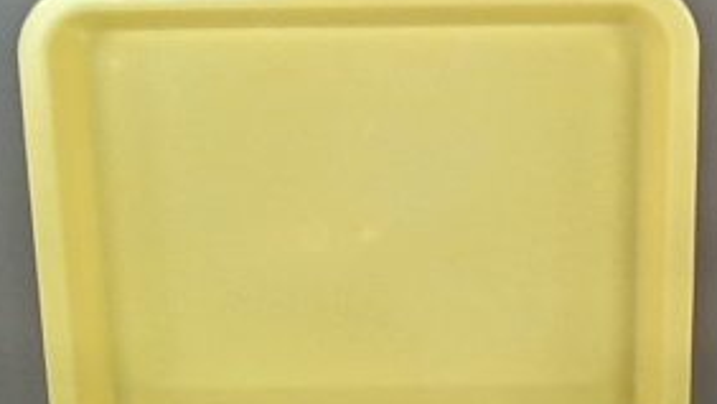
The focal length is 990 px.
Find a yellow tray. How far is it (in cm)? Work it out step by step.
Location: (357, 232)
Edge pixels: (33, 236), (694, 230)
Apparent span = √((694 − 33)² + (236 − 230)²) = 661 px
Physical span ≈ 33.3 cm
Distance = focal length × physical span ÷ apparent span = 990 × 33.3 ÷ 661 = 49.9 cm
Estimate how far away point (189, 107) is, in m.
0.509
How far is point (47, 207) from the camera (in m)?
0.489
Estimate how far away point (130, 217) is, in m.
0.519
